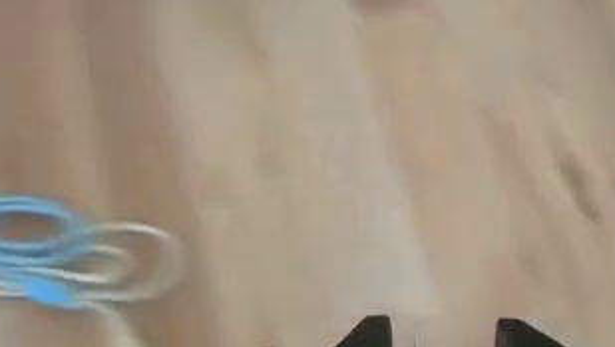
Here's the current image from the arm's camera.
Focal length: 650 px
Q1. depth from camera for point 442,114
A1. about 30.6 cm

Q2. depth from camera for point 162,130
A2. about 30.5 cm

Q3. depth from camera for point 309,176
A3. about 29.6 cm

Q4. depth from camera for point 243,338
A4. about 27.1 cm

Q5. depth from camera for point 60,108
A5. about 31.0 cm

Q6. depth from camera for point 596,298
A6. about 27.3 cm

